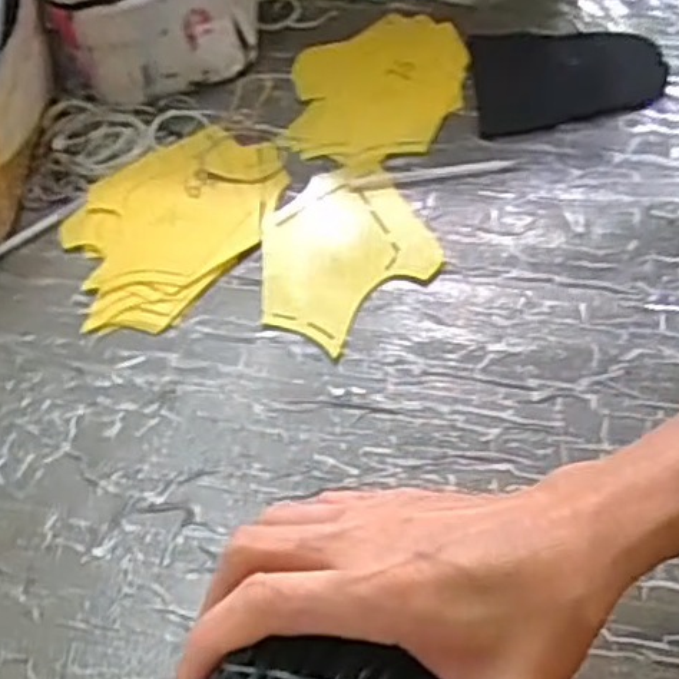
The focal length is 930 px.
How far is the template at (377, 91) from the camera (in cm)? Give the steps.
Opposite edges: (291, 80), (465, 80)
Physical span ≈ 11.9 cm
Span in the image = 465 - 291 = 174 px
Depth = focal length × physical span / span in the image = 930 × 11.9 / 174 = 63.6 cm
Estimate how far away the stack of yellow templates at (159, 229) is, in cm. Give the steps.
Opposite edges: (82, 330), (276, 149)
Physical span ≈ 16.5 cm
Span in the image = √((276 - 82)² + (330 - 149)²) = 265 px
Depth = focal length × physical span / span in the image = 930 × 16.5 / 265 = 57.9 cm
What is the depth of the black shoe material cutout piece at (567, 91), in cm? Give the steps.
Opposite edges: (471, 85), (669, 68)
Physical span ≈ 13.0 cm
Span in the image = √((669 - 471)² + (85 - 68)²) = 199 px
Depth = focal length × physical span / span in the image = 930 × 13.0 / 199 = 60.8 cm
